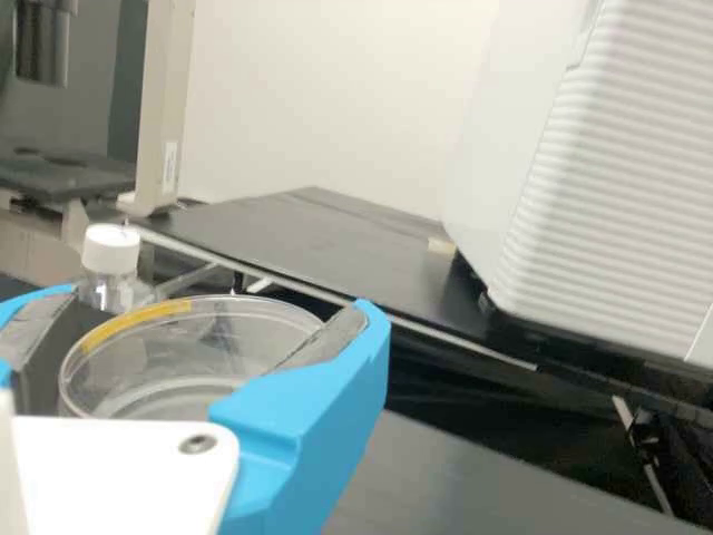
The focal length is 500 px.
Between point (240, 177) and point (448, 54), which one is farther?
point (240, 177)

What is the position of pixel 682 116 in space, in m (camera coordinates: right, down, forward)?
(0.194, -0.089, 0.300)

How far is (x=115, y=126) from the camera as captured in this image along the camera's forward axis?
4.475 ft

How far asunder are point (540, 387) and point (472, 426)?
0.198 m

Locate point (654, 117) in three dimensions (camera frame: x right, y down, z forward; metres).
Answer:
(0.179, -0.089, 0.302)

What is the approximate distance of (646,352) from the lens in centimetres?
34.9

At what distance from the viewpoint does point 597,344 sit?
363 mm

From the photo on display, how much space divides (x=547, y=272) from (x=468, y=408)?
0.363 meters

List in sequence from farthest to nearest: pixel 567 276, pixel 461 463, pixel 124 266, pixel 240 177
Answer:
pixel 240 177
pixel 124 266
pixel 567 276
pixel 461 463

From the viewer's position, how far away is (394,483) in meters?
0.210

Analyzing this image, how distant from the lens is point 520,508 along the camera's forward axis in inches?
8.35

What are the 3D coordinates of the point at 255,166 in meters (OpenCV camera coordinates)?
(-0.235, -0.234, 1.179)

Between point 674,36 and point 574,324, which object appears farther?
point 574,324

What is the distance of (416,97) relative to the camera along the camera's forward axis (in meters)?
1.054

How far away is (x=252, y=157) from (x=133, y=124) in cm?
41.3

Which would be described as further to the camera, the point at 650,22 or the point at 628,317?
the point at 628,317

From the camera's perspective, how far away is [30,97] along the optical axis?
3.605 ft

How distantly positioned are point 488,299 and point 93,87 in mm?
1248

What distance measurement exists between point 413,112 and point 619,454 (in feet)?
2.433

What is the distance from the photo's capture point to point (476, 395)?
27.24 inches

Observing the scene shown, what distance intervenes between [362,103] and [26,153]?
673 millimetres

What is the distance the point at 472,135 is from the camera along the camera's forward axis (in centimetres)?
64.7

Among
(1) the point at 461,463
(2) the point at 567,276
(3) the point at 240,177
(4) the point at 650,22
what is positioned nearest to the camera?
(1) the point at 461,463
